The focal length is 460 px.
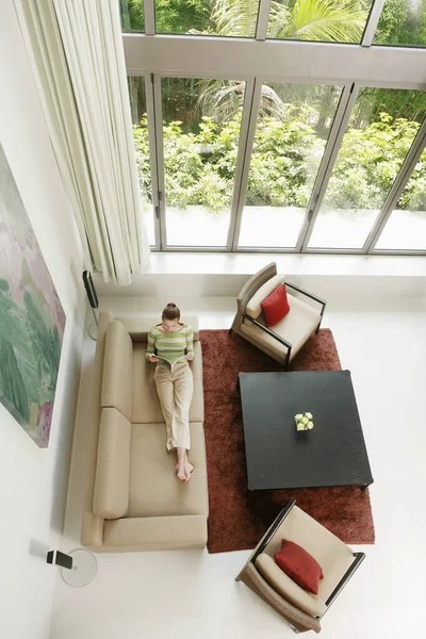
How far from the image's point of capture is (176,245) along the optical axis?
205 inches

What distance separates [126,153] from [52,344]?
66.2 inches

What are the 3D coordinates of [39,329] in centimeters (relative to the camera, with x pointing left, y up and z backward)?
(112, -7, -296)

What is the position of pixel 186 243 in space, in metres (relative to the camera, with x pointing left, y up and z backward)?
(0.30, 0.87, -5.22)

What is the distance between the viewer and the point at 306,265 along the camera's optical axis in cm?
525

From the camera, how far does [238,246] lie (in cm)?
526

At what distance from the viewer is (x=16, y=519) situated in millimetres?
2709

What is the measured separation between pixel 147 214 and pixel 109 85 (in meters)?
1.62

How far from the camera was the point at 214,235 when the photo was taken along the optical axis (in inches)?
204

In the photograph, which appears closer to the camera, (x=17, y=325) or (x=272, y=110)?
(x=17, y=325)

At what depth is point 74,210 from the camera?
3996mm

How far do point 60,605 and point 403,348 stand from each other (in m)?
4.06

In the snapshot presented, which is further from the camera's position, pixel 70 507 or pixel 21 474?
pixel 70 507

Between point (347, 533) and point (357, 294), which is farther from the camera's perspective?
point (357, 294)

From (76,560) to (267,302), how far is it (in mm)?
2779

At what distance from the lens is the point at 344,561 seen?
11.5ft

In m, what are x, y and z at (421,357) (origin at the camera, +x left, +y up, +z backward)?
(-2.27, -0.41, -4.99)

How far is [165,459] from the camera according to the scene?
3.77 m

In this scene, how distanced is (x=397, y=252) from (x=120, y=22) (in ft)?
12.4

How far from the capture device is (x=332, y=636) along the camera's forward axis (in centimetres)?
350

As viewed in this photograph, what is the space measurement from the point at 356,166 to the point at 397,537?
11.3ft

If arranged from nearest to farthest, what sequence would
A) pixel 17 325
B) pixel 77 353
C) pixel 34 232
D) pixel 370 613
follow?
1. pixel 17 325
2. pixel 34 232
3. pixel 370 613
4. pixel 77 353

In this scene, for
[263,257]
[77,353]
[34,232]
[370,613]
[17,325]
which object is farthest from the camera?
[263,257]
